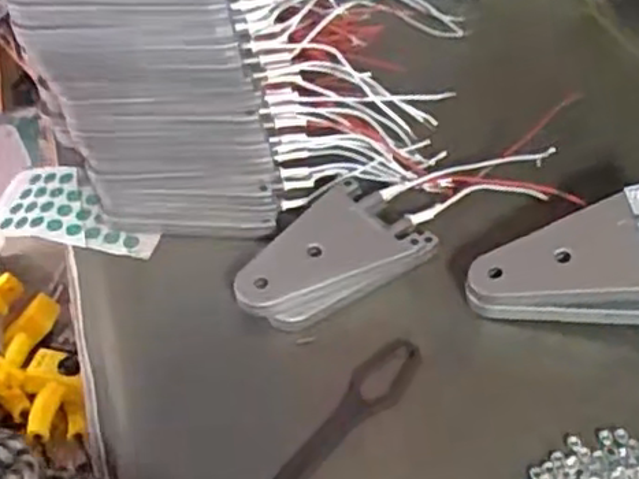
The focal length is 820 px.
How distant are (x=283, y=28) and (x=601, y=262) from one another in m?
0.208

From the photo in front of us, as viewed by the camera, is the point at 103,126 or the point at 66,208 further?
the point at 66,208

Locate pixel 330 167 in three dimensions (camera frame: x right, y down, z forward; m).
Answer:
(0.007, -0.043, 0.504)

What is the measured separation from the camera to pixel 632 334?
44.0 centimetres

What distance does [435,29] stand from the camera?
2.089 ft

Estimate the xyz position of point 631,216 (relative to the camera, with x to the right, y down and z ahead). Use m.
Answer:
(0.166, -0.012, 0.437)

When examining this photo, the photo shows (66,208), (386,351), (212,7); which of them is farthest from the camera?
(66,208)

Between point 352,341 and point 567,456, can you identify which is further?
point 352,341

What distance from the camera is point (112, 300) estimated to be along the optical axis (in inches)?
19.04

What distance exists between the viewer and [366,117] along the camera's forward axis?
0.489m

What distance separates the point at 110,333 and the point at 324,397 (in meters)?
0.135

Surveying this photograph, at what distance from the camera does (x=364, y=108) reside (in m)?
0.485

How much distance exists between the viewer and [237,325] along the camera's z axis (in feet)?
1.519

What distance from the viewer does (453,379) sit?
43.2 cm

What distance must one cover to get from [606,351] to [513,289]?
0.205ft

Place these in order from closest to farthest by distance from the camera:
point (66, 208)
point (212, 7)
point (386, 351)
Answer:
point (212, 7), point (386, 351), point (66, 208)

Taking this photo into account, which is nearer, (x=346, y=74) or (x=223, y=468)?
(x=223, y=468)

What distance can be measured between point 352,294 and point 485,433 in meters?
0.105

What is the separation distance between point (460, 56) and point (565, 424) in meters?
0.323

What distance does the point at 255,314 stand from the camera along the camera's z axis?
1.452 feet

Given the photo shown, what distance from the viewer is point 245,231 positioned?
1.633 ft

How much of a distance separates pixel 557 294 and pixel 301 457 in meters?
0.157

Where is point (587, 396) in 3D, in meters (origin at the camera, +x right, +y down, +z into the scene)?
(0.139, 0.081, 0.422)
